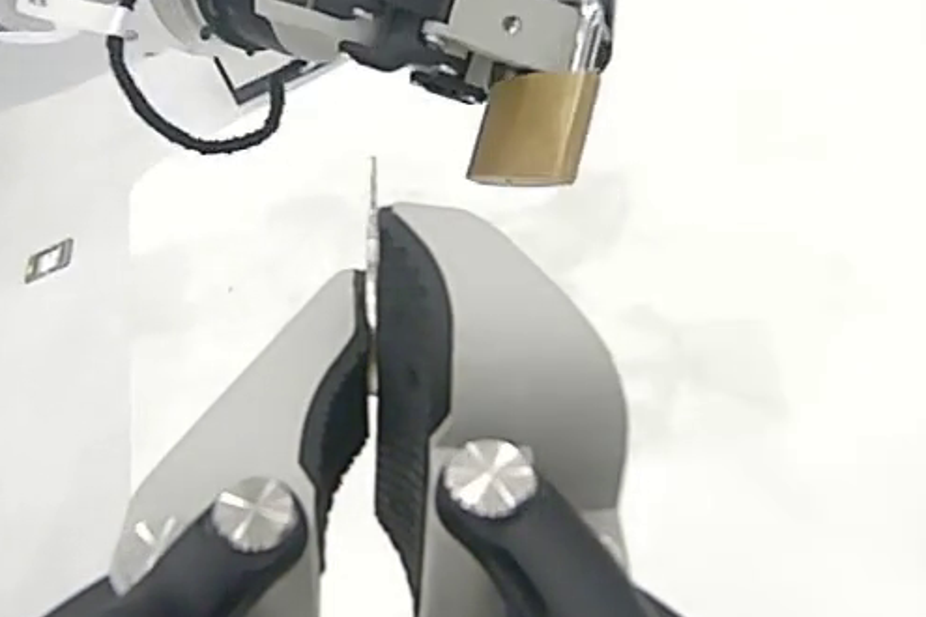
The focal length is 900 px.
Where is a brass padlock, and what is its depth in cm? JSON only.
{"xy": [537, 118], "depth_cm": 27.4}
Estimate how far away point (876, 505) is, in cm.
27.3
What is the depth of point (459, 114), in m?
0.552
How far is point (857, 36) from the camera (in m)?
0.443
